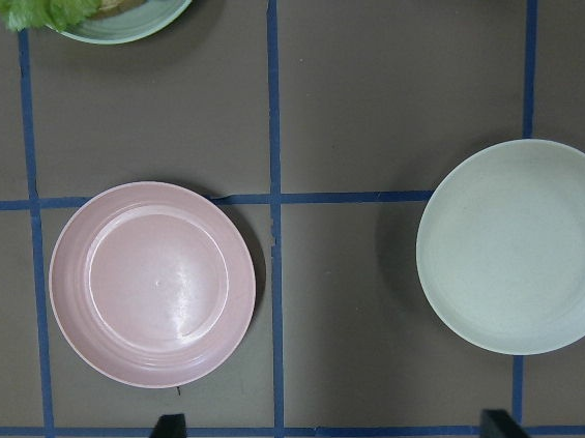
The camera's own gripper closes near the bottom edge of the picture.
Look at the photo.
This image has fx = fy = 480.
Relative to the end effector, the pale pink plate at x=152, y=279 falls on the left.
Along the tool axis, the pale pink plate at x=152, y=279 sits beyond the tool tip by 32.6 centimetres.
